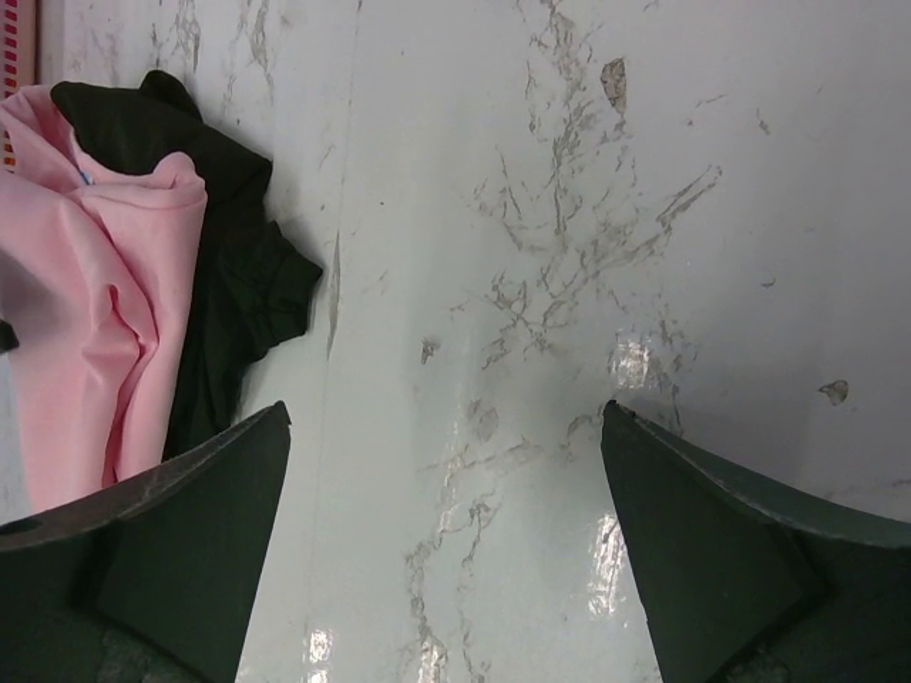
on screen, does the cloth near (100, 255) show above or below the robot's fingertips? above
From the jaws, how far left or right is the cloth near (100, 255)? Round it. 15 centimetres to the left
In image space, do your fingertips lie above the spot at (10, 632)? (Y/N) Y
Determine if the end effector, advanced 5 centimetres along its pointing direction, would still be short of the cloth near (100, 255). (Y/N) Y
